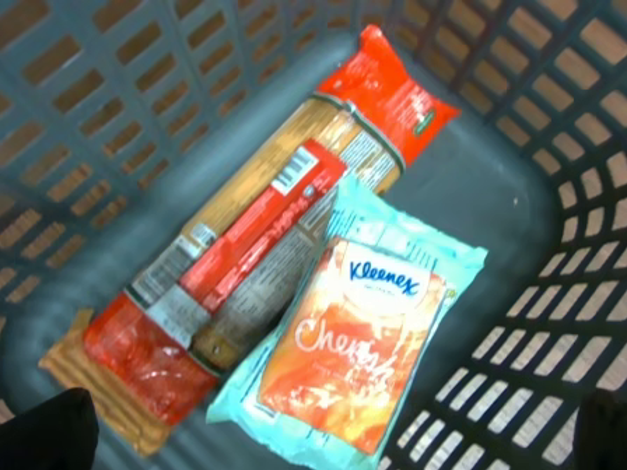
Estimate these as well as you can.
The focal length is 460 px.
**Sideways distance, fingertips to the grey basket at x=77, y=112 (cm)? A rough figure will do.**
left by 12cm

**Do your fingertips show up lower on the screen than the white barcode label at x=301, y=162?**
yes

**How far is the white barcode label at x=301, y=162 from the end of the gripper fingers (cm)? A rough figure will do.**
22cm

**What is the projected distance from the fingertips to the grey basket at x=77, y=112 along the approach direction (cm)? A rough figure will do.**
15cm

